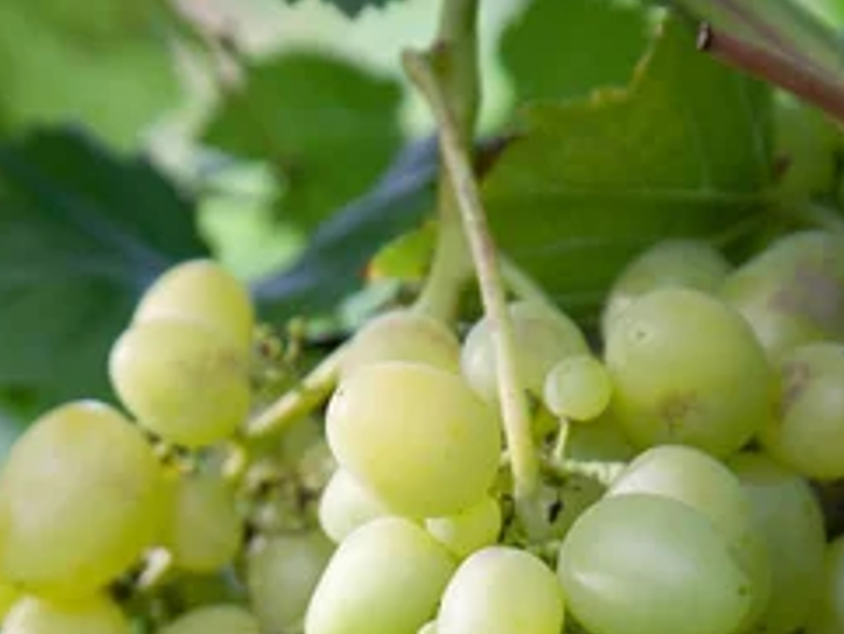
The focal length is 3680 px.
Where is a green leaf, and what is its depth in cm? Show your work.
Location: (632, 169)
Opposite edges: (502, 246), (765, 89)
Apparent span = √((765 − 502)² + (246 − 89)²) = 306 px
True span ≈ 4.5 cm
Depth = focal length × true span / apparent span = 3680 × 4.5 / 306 = 54.1 cm
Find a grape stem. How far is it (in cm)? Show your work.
Location: (485, 274)
Opposite edges: (429, 57), (534, 492)
Apparent span = √((534 − 429)² + (492 − 57)²) = 447 px
True span ≈ 6.0 cm
Depth = focal length × true span / apparent span = 3680 × 6.0 / 447 = 49.4 cm
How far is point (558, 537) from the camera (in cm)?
48.2
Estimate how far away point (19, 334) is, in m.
0.694
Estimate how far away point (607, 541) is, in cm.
46.6
